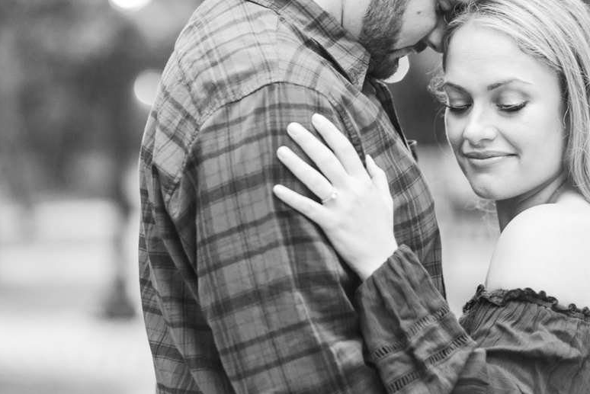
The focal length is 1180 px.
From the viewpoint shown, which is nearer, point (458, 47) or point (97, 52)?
point (458, 47)

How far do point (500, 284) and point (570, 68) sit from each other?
17.1 inches

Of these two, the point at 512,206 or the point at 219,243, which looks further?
the point at 512,206

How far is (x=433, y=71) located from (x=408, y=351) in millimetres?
937

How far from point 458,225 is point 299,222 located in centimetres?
2282

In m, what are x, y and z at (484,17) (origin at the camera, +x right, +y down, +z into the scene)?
(0.34, -0.32, 2.11)

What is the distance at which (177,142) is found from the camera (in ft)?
6.10

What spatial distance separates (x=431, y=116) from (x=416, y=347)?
23366mm

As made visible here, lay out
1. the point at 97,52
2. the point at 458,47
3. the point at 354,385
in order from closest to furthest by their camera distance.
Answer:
the point at 354,385 < the point at 458,47 < the point at 97,52

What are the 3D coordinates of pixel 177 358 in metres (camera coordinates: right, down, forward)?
(-0.20, 0.27, 2.01)

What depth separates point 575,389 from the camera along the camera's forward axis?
1.97 metres

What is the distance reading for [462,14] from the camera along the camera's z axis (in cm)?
214

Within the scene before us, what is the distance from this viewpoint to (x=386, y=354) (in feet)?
5.81

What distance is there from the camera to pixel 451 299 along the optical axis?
12.9m

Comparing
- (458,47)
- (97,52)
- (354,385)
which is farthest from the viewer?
(97,52)

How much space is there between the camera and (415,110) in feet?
75.9

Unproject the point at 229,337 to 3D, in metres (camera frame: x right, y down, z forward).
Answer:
(-0.10, 0.21, 1.80)

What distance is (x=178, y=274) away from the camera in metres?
1.98

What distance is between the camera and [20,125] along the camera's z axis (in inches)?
882

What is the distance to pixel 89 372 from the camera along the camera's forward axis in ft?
34.1

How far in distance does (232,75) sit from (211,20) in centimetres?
19

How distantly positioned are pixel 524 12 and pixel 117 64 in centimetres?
1202

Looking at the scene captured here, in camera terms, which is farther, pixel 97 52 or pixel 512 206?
pixel 97 52
